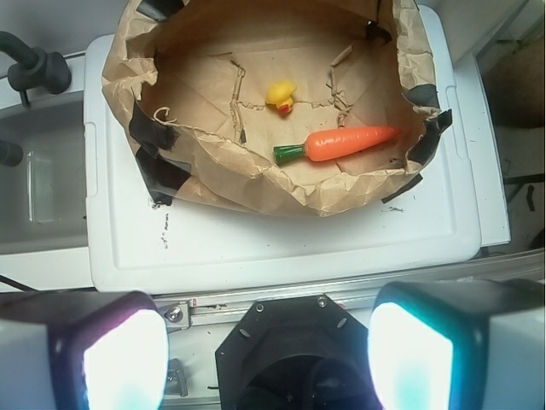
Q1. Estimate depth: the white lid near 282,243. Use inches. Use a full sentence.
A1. The estimated depth of the white lid near 282,243 from the camera is 11.6 in.

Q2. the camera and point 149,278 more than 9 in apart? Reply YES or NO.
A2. YES

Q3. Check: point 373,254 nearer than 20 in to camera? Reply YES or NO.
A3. YES

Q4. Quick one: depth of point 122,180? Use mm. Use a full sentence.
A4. Seen from the camera, point 122,180 lies at a depth of 309 mm.

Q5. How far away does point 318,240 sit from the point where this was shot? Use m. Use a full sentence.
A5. Point 318,240 has a depth from the camera of 0.294 m.

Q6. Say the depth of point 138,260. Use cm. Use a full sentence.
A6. In this image, the depth of point 138,260 is roughly 30.0 cm.

